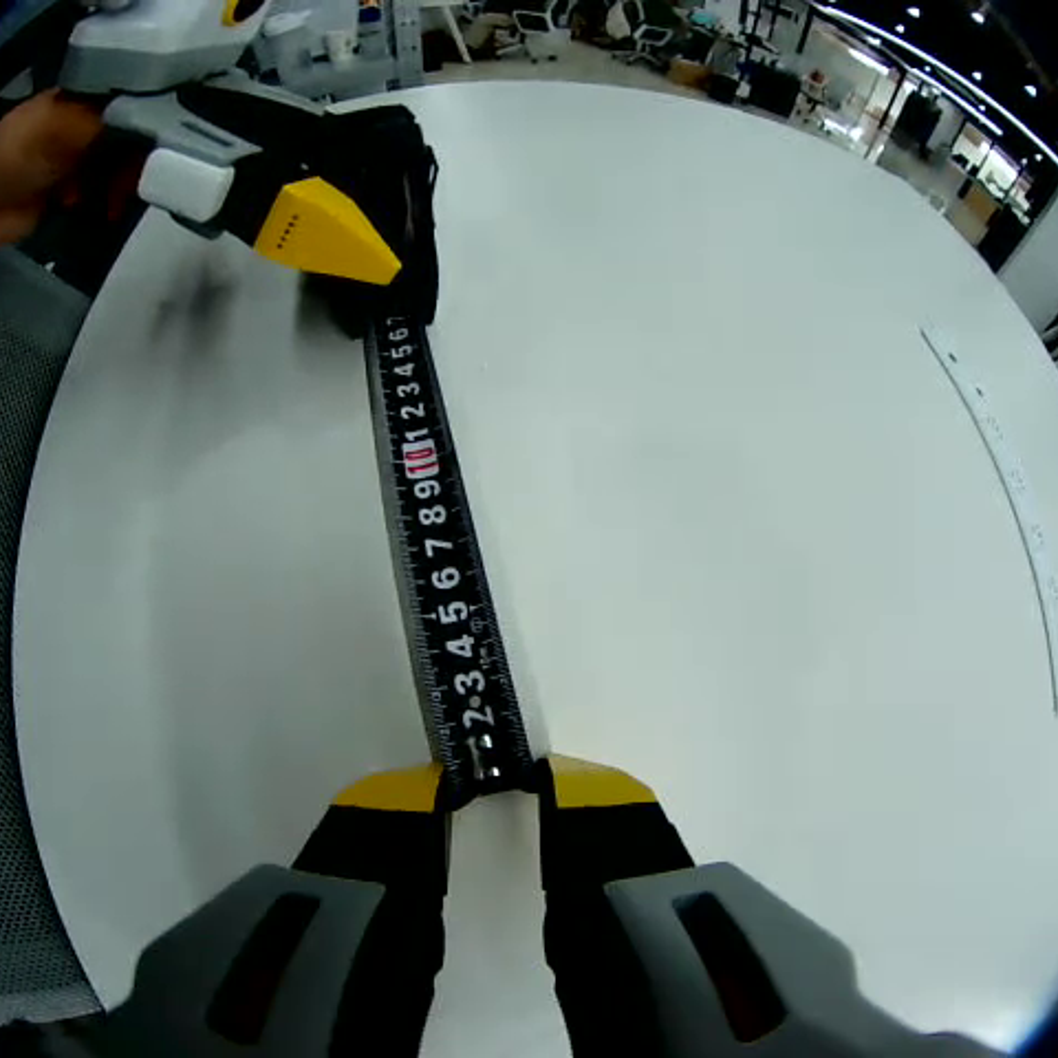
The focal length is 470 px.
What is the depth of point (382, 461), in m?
0.15
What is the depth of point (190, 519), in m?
0.16
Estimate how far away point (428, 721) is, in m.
0.12
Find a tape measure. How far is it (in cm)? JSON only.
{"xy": [472, 717], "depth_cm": 11.7}
